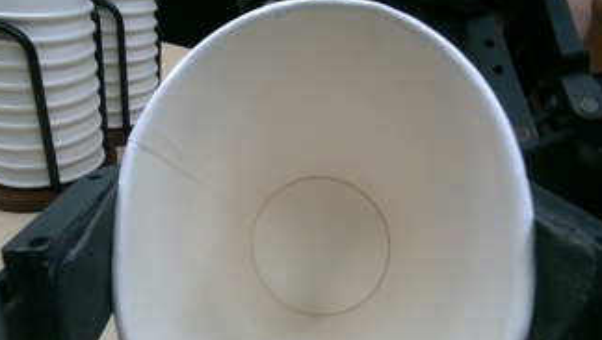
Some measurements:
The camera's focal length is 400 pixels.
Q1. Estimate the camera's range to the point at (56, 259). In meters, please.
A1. 0.06 m or so.

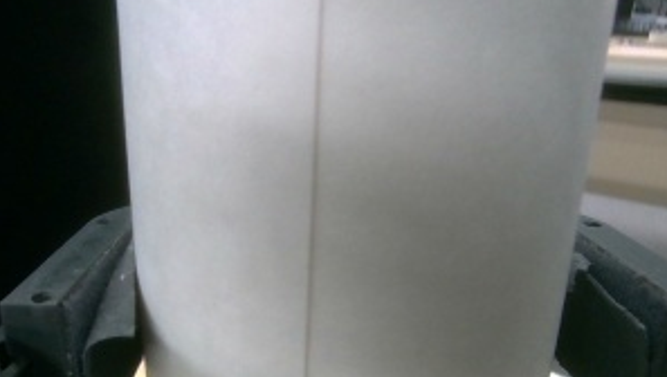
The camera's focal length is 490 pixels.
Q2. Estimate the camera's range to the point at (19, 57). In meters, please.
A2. 0.98 m or so.

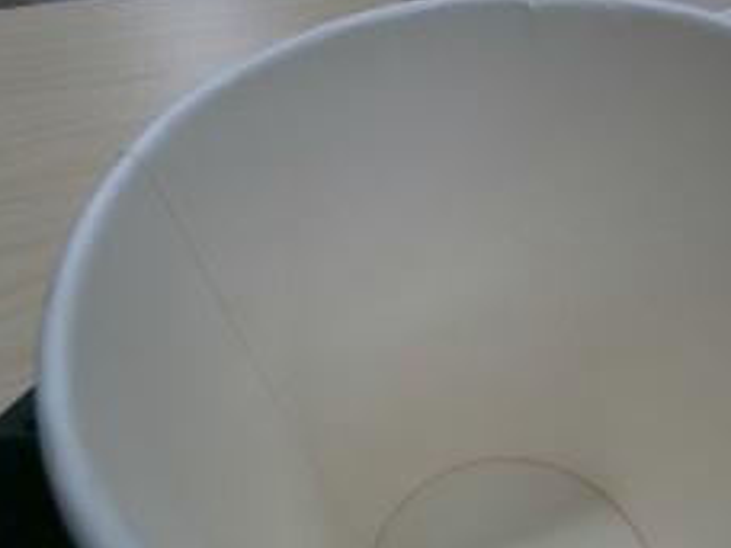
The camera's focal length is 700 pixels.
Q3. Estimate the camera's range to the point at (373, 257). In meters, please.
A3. 0.11 m or so.

